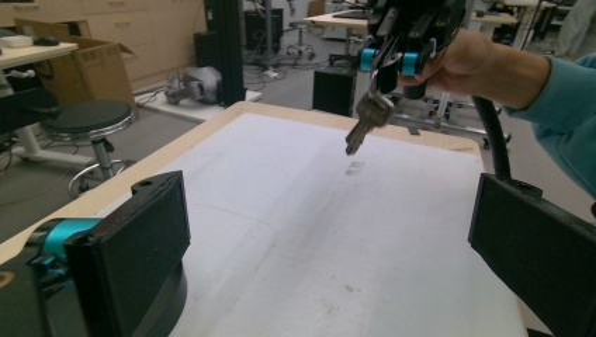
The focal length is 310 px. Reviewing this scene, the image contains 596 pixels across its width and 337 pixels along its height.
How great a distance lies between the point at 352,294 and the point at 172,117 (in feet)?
7.432

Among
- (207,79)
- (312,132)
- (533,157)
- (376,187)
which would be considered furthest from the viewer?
(207,79)

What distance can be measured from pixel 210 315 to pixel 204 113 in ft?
7.022

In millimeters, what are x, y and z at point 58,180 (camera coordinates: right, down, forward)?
(-1240, 62, 1564)

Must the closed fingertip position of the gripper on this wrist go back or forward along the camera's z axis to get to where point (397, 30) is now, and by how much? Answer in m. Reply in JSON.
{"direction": "forward", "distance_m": 0.128}

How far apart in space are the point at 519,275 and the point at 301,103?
2602 millimetres

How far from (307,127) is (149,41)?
2.708m

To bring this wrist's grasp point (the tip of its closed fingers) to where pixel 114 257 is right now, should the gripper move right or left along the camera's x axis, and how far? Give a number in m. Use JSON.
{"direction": "left", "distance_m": 0.045}

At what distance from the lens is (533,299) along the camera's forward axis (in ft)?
0.236

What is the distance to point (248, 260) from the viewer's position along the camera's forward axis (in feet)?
1.136

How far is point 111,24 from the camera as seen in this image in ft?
7.886

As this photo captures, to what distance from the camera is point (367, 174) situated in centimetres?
51.1

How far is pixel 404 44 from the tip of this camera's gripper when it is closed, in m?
0.168

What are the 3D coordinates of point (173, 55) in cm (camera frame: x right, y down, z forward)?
(-123.7, -112.4, 301.7)

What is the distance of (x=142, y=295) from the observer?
0.066 m

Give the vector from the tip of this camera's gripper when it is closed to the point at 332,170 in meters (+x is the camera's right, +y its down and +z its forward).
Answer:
(0.048, -0.004, 0.401)

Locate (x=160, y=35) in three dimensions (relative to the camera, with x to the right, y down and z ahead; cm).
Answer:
(-127.8, -123.8, 282.5)

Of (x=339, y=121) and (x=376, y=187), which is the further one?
(x=339, y=121)

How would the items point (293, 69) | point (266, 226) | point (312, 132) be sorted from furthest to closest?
point (293, 69) > point (312, 132) > point (266, 226)

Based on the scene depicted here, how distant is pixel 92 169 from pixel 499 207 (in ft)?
5.471

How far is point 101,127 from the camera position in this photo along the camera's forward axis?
3.620 feet

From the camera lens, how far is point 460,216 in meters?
0.428

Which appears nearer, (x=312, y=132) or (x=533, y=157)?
(x=312, y=132)

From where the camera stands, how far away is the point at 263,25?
3602 mm

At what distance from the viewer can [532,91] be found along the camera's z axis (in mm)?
290

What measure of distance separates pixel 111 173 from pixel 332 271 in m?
1.341

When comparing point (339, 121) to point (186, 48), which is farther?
point (186, 48)
